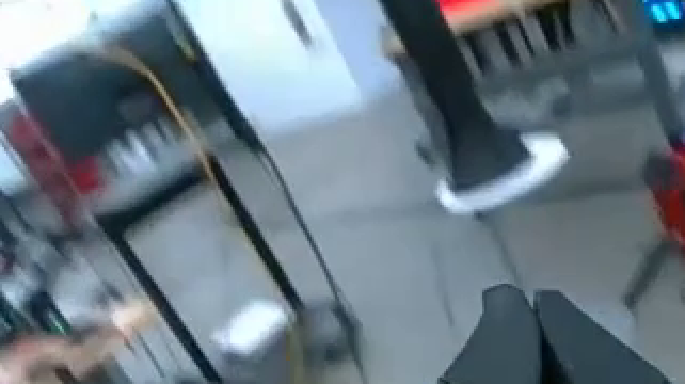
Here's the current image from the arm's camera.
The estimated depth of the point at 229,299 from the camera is 375 centimeters.
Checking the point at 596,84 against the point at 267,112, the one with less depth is the point at 596,84.
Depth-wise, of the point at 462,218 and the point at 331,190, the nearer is the point at 462,218.
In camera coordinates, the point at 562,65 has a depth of 268 centimeters.
